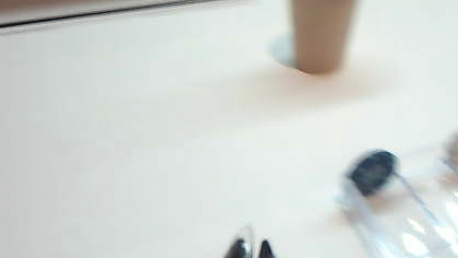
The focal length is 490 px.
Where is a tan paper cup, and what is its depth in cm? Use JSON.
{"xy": [324, 4], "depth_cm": 42.1}
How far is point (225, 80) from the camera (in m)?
0.465
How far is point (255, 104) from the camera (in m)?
0.434
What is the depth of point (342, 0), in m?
0.420
